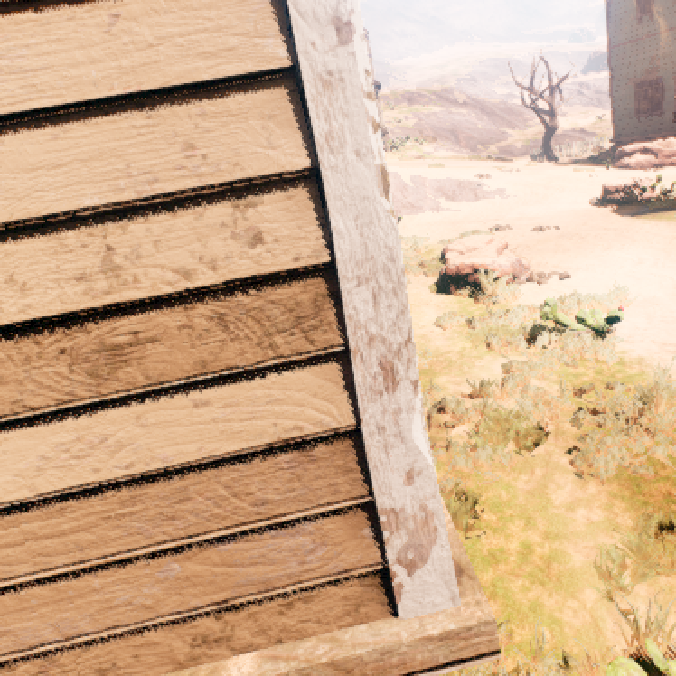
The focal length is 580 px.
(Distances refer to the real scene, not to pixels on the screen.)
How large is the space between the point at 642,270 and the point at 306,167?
829cm

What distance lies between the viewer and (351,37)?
1217mm

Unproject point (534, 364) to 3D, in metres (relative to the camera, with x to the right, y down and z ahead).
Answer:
(1.97, 0.26, 5.64)

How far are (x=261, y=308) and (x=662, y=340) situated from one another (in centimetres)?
554

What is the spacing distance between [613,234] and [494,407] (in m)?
7.82

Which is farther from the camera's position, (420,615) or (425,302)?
(425,302)

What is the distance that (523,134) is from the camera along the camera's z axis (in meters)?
45.5

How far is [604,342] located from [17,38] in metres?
5.75

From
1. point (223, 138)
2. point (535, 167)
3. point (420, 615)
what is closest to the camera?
point (223, 138)

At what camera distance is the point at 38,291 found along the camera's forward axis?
4.39ft

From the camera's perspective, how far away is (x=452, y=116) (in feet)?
154

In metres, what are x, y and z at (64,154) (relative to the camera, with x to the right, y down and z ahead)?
(-0.58, -0.39, 1.27)

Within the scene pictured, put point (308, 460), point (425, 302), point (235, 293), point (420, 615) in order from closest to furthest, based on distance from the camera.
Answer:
point (235, 293)
point (308, 460)
point (420, 615)
point (425, 302)

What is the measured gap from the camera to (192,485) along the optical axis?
1508 millimetres

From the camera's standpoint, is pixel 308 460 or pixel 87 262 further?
pixel 308 460

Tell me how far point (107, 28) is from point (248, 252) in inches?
20.7

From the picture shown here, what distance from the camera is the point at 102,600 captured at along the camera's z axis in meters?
1.58

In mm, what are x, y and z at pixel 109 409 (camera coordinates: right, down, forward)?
(-544, 171, 1440)

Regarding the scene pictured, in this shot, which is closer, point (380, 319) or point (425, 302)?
point (380, 319)

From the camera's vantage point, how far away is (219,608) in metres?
1.61

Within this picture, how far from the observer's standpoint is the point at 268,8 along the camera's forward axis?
47.6 inches

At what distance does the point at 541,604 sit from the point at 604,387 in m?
2.56

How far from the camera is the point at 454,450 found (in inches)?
170
